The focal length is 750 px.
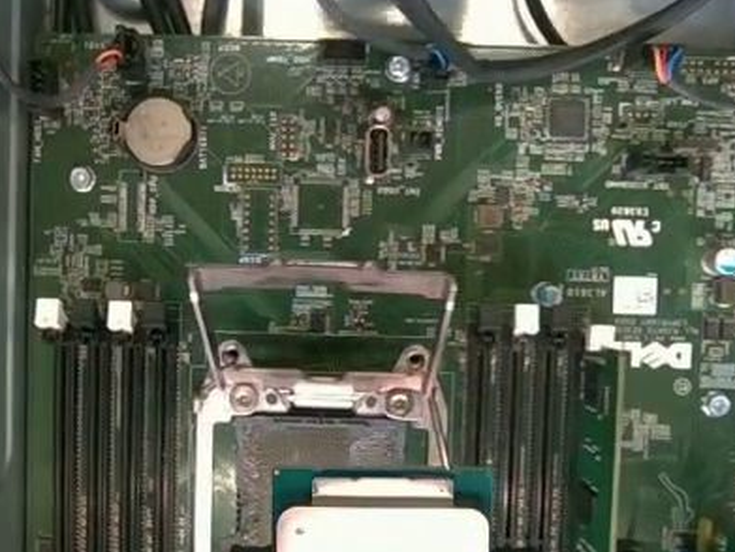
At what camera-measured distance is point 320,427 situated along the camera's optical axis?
0.22 m

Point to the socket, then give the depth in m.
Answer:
(232, 500), 0.226 m

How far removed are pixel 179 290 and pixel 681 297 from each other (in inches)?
6.09

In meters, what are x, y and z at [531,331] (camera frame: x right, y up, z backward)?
(0.046, -0.016, -0.213)

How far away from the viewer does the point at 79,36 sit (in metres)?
0.23

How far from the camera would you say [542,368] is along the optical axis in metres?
0.23

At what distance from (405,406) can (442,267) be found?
44mm

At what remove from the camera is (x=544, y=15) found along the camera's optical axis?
0.23 metres

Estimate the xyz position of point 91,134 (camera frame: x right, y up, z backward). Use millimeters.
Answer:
(-85, 43, -225)

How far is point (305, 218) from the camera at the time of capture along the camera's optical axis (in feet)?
0.75

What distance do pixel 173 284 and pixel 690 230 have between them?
0.525ft

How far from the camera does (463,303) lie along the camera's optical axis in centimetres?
22.8

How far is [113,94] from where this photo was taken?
0.740 ft

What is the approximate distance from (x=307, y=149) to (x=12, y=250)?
94mm

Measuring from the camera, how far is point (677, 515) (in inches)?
9.17
